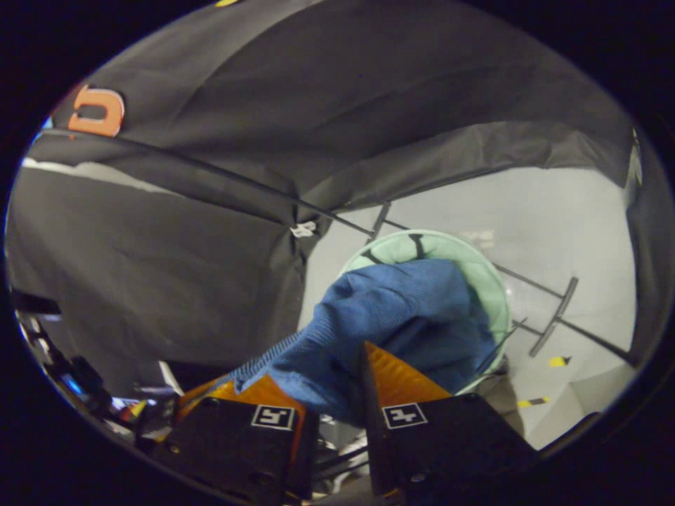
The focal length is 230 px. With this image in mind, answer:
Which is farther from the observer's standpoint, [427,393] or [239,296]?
[239,296]

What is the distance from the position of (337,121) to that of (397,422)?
62.7cm

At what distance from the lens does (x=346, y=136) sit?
55.6 centimetres

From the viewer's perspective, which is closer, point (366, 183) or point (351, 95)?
point (351, 95)

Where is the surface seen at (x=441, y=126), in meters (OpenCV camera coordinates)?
(0.310, -0.435, 0.526)

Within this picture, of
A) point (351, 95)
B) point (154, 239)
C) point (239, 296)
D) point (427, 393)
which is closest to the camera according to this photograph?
point (427, 393)

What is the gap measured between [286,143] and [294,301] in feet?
2.838

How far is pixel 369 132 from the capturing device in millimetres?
548

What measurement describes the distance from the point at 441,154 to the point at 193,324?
123.3cm

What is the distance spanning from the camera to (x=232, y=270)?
90.2 cm

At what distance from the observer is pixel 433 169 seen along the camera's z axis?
65.0 centimetres

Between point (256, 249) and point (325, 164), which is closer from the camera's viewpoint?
point (325, 164)

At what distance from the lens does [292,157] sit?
598 millimetres

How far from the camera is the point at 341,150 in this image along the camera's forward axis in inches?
24.36

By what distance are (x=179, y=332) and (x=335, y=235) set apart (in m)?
0.858

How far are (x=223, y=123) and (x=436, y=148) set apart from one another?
632 mm

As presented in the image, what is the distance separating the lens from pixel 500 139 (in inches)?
19.23

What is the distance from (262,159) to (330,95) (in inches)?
11.06

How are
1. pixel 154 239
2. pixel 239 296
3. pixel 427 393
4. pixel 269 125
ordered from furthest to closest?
pixel 239 296, pixel 154 239, pixel 269 125, pixel 427 393

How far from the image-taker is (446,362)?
0.132 meters

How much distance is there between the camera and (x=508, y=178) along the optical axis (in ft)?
1.621

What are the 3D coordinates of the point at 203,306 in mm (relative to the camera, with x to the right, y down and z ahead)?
(-600, 269, 857)

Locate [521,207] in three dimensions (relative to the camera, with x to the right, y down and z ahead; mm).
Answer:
(512, -148, 464)
